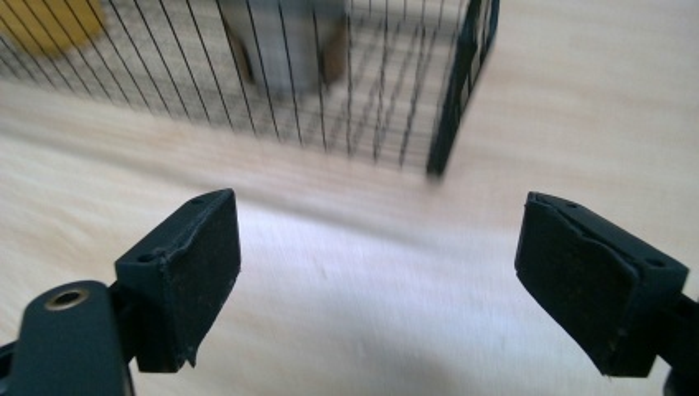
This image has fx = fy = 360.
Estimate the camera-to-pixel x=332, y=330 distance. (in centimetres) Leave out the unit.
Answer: 13.8
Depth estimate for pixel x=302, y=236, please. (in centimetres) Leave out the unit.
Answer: 16.1
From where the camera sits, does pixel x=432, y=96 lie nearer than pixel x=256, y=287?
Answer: no
